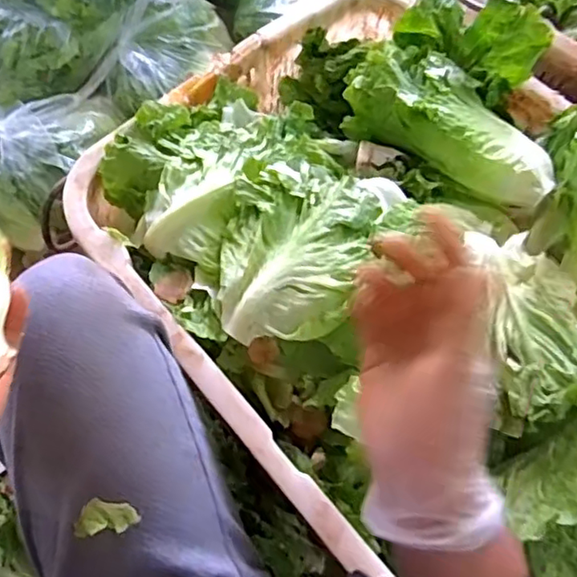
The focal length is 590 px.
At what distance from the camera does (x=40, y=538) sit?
0.448 metres

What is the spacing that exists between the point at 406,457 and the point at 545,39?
47.5cm

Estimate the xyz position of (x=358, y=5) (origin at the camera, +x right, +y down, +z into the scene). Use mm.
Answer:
(79, -335, 687)

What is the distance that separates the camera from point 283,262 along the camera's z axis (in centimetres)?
50.2

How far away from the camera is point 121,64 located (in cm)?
88.8

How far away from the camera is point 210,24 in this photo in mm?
972

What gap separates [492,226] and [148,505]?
403 mm

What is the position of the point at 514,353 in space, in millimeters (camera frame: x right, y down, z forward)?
(174, 49, 503)

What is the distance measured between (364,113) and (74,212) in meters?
0.320

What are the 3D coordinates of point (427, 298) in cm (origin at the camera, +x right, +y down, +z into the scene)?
(7.1, 0.4, 33.0)

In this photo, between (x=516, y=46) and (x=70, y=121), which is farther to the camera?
(x=70, y=121)

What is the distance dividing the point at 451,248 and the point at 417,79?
1.196ft

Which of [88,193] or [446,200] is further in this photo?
[446,200]

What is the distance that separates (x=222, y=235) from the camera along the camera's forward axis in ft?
1.740

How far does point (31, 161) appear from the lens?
2.630 ft

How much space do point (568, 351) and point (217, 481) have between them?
294 millimetres

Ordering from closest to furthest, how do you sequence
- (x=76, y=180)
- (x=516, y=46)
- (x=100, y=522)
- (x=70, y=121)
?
(x=100, y=522) < (x=76, y=180) < (x=516, y=46) < (x=70, y=121)

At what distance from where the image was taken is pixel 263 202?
522 mm

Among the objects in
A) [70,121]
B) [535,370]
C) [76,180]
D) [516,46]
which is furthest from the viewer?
[70,121]

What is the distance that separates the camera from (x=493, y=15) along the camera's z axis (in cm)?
62.0

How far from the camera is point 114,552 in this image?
429mm

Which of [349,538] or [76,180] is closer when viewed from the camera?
[349,538]

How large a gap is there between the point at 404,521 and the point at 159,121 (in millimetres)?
405
